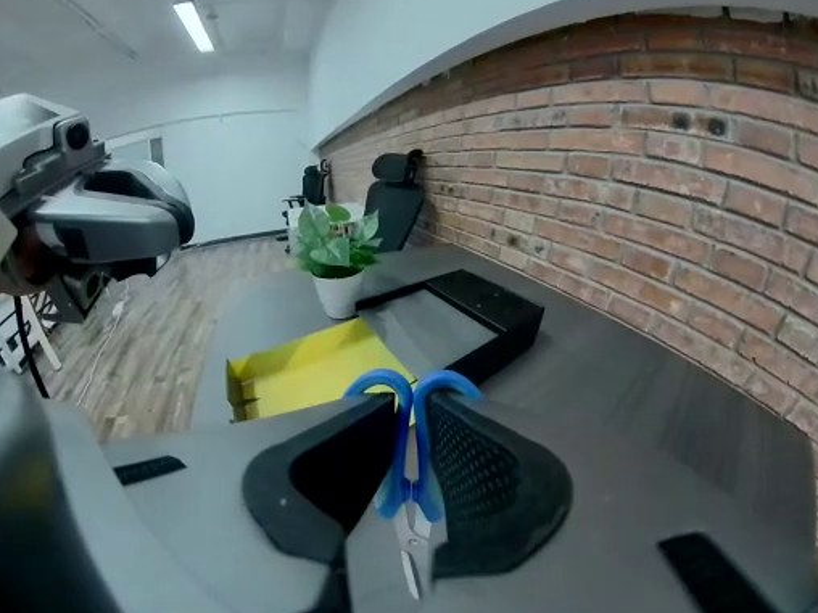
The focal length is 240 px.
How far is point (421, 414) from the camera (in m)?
0.103
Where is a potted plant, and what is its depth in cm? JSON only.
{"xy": [335, 246], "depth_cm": 36.6}
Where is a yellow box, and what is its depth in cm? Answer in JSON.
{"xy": [309, 370], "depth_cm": 34.3}
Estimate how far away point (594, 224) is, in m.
0.486
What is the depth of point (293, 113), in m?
3.201
